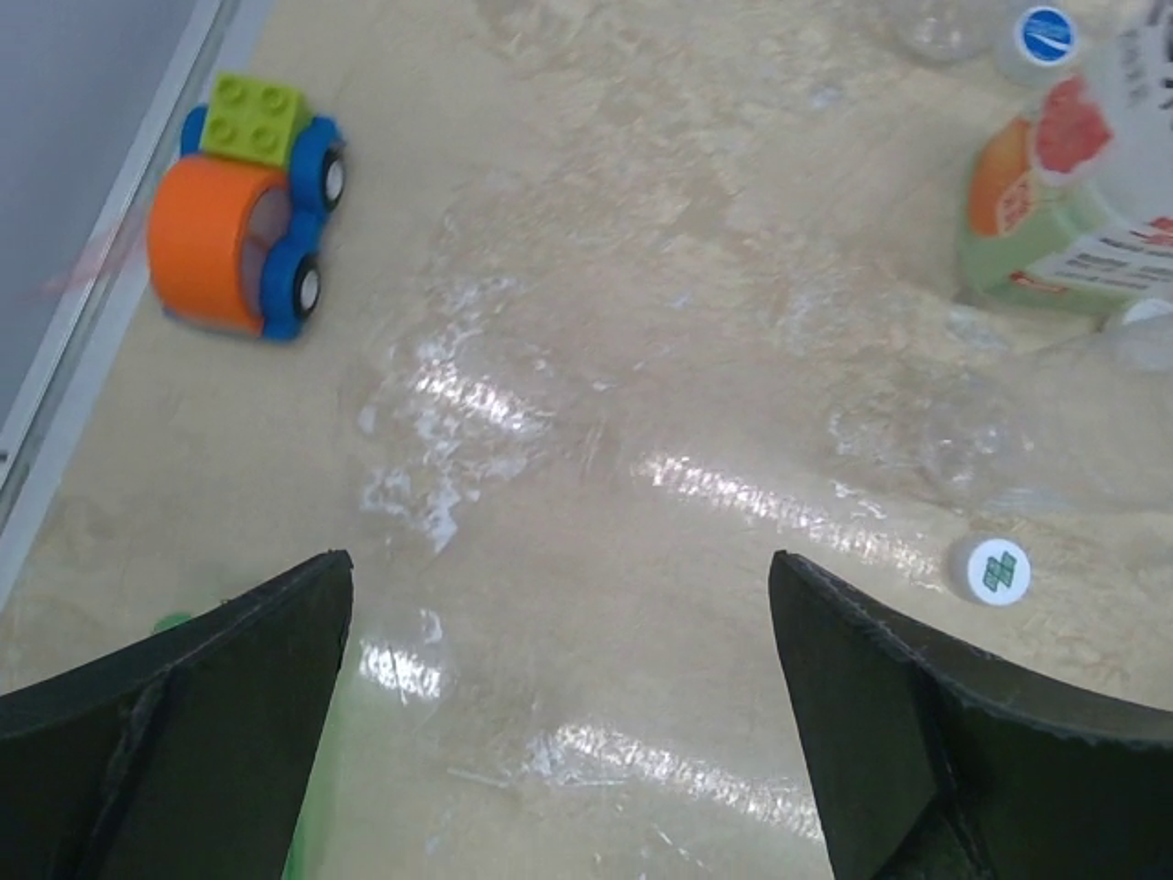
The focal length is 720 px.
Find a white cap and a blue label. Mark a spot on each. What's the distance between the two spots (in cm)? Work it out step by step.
White cap: pixel (986, 567), depth ≈ 30.2 cm
Blue label: pixel (1049, 32), depth ≈ 32.2 cm
Gap across the image ≈ 24.4 cm
Depth gap = 32.2 - 30.2 = 2.0 cm
Distance = sqrt(gap across the image^2 + depth gap^2) = sqrt(24.4^2 + 2.0^2) = 24.5 cm
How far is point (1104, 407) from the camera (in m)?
0.323
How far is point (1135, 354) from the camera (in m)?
0.313
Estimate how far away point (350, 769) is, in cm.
29.1
